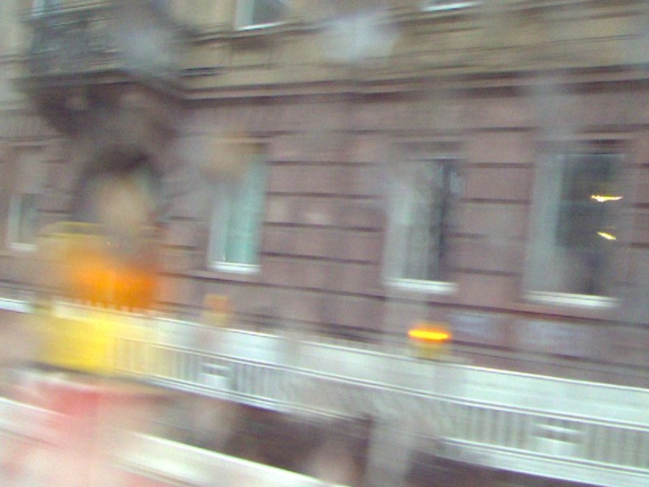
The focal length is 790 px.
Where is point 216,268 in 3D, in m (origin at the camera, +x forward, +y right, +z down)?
(12.80, -1.67, 0.40)

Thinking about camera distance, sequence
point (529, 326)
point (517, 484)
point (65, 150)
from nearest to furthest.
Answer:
point (517, 484), point (529, 326), point (65, 150)

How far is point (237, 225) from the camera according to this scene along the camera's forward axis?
13.1 m

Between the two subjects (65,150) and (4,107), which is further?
(4,107)

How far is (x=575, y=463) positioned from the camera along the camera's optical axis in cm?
692

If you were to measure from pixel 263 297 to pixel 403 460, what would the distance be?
573 cm

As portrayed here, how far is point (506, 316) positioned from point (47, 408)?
5713mm

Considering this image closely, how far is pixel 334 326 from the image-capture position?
11039mm

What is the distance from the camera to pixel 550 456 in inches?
276

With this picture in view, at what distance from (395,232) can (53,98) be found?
6766 millimetres

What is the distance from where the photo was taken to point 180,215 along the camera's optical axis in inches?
510

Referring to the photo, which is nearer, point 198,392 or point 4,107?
point 198,392

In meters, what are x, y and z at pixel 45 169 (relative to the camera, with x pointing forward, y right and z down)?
(15.26, -4.98, -1.23)

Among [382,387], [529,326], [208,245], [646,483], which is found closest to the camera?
[646,483]

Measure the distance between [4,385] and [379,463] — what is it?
2.89 meters

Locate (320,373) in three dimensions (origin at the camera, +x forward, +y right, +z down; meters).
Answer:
(8.54, -0.03, 1.35)

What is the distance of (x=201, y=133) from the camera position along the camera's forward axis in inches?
509

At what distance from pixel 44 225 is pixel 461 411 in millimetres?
10164

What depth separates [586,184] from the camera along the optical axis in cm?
1228

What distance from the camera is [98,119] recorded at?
13.7 m

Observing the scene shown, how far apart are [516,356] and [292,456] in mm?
3703

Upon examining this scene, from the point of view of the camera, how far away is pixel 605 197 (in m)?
12.9

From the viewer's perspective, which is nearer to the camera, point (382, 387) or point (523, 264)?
point (382, 387)
